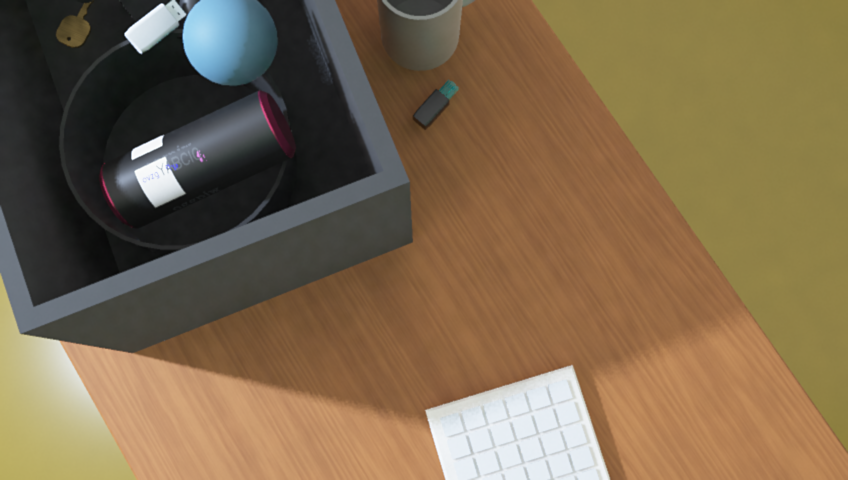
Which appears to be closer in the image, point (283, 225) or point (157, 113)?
point (283, 225)

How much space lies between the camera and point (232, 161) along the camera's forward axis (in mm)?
630

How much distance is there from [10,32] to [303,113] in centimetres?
24.9

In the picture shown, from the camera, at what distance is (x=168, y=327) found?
723mm

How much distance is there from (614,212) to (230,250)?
372mm

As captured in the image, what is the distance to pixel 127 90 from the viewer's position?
742mm

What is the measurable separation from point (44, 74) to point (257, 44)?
0.274 metres

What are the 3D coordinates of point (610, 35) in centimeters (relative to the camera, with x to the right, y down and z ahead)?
(34.8, -38.1, 167.2)

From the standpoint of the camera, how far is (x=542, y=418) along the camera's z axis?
2.448ft

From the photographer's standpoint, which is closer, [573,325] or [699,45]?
[573,325]

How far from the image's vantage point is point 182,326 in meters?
0.743

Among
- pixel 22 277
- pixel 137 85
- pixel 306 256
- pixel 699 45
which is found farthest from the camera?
pixel 699 45

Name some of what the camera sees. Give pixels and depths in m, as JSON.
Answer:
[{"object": "key", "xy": [75, 29], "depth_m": 0.818}, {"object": "plug", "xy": [155, 26], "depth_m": 0.670}]

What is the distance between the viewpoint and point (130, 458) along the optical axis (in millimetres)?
756

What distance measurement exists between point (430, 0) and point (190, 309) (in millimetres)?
358

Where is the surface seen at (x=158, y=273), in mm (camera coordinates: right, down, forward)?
(-167, 21, 562)

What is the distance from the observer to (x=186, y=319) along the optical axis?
2.365ft

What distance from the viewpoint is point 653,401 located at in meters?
0.766
